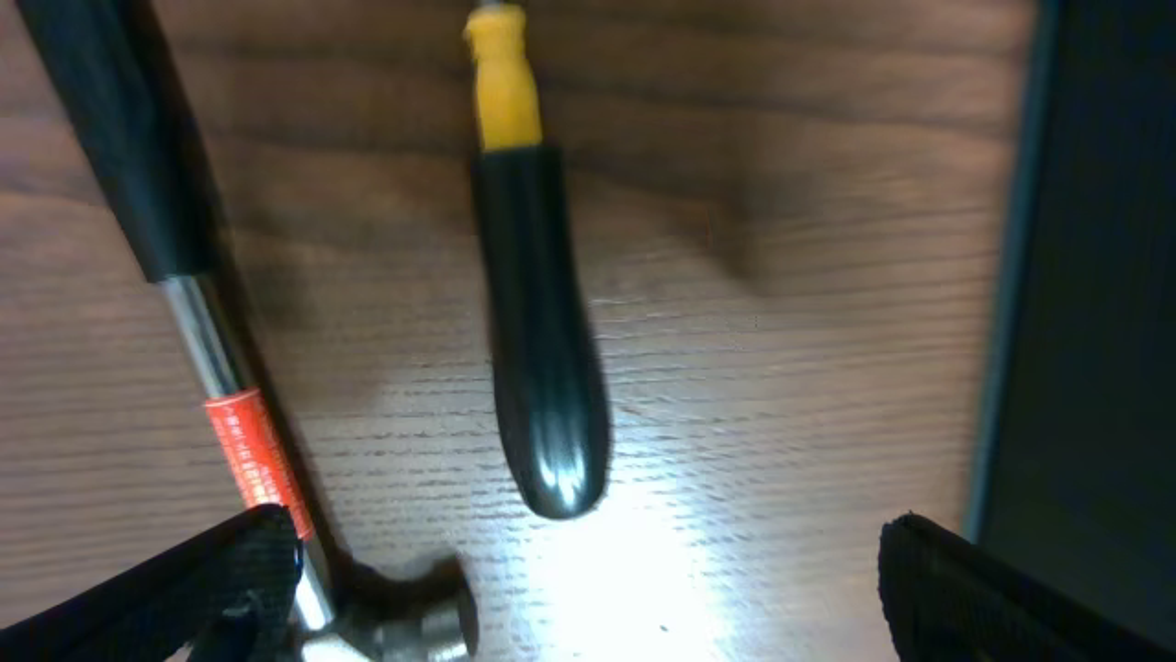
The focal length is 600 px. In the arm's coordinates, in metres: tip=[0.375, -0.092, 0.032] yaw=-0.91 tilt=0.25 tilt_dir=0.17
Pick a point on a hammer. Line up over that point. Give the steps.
Hammer: at (100, 43)
Spot straight below the gripper: (572, 469)
Gap right in the picture ~ -0.082 m
Gap up in the picture ~ 0.079 m
Picture right, in the arm's axes = (cos(yaw), sin(yaw)) = (cos(-0.91), sin(-0.91)) = (0.614, -0.790)
Picture up, in the arm's axes = (-sin(yaw), cos(yaw)) = (0.790, 0.614)
Move = gap right * picture right + gap up * picture up = -0.082 * (0.614, -0.790) + 0.079 * (0.790, 0.614) = (0.012, 0.113) m
New position = tip + move = (0.375, -0.092) + (0.012, 0.113) = (0.387, 0.021) m
Length of the move = sqrt(0.012**2 + 0.113**2) = 0.114 m
Lined up before moving (within 0.02 m)? 0.114 >= 0.02, so no
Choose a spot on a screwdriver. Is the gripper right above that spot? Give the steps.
Screwdriver: at (548, 379)
Spot straight below the gripper: (572, 469)
Gap right in the picture ~ -0.004 m
Gap up in the picture ~ 0.019 m
Picture right, in the arm's axes = (cos(yaw), sin(yaw)) = (cos(-0.91), sin(-0.91)) = (0.614, -0.790)
Picture up, in the arm's axes = (-sin(yaw), cos(yaw)) = (0.790, 0.614)
Move = gap right * picture right + gap up * picture up = -0.004 * (0.614, -0.790) + 0.019 * (0.790, 0.614) = (0.013, 0.015) m
New position = tip + move = (0.375, -0.092) + (0.013, 0.015) = (0.388, -0.077) m
Length of the move = sqrt(0.013**2 + 0.015**2) = 0.01985 m
Lined up (within 0.02 m)? 0.01985 < 0.02, so yes
